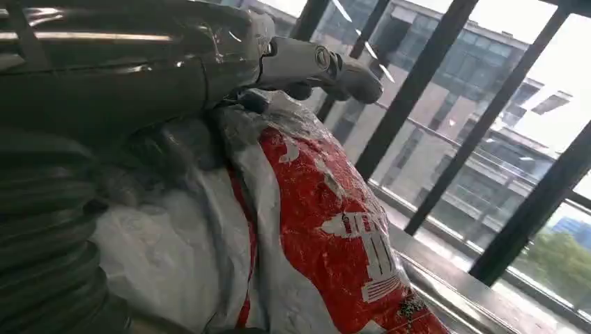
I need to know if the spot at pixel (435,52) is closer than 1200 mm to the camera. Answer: No.
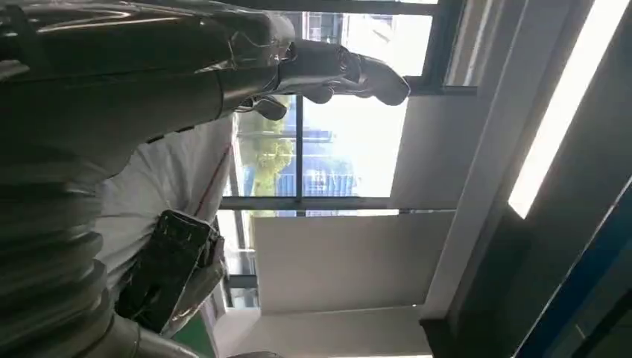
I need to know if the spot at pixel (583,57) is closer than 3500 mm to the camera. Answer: Yes.
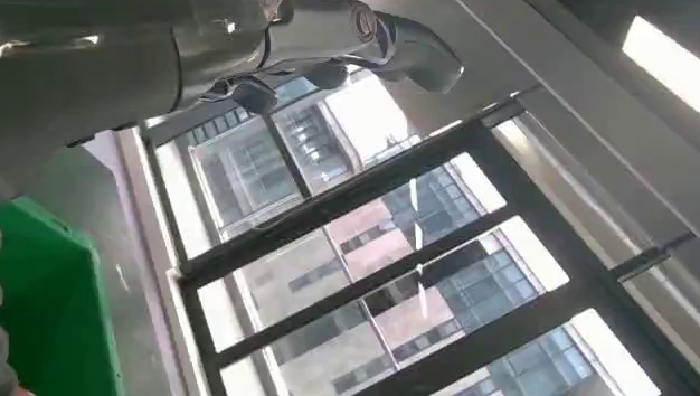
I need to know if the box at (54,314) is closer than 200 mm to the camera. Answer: No.
